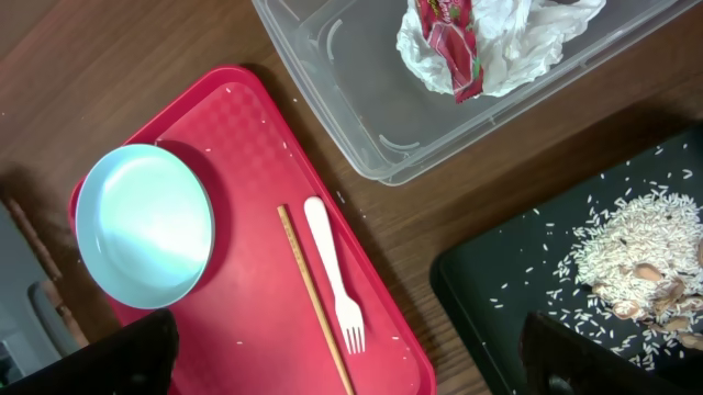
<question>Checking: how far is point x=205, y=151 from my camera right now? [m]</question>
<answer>0.396</answer>
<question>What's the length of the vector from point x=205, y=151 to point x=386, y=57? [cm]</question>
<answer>21.9</answer>
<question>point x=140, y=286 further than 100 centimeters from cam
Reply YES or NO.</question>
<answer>NO</answer>
